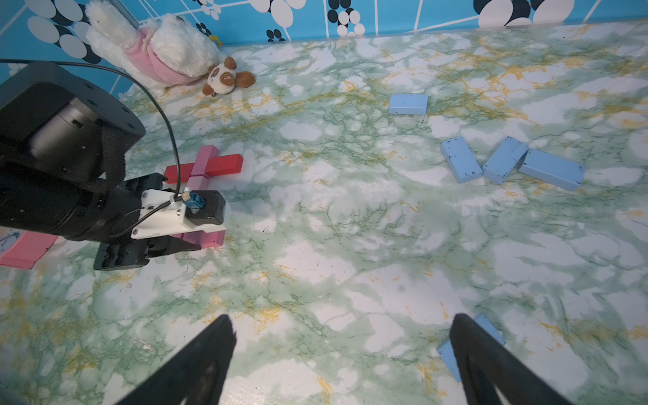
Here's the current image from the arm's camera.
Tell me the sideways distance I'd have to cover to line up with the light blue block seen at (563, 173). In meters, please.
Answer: 0.275 m to the right
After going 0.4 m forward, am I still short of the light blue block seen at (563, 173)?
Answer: no
